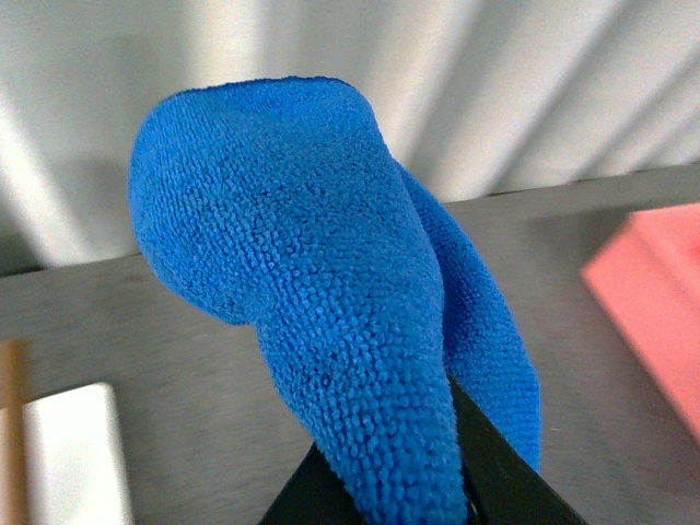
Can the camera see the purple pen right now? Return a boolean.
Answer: False
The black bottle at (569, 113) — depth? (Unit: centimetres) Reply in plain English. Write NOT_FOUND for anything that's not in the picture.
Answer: NOT_FOUND
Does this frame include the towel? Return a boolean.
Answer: True
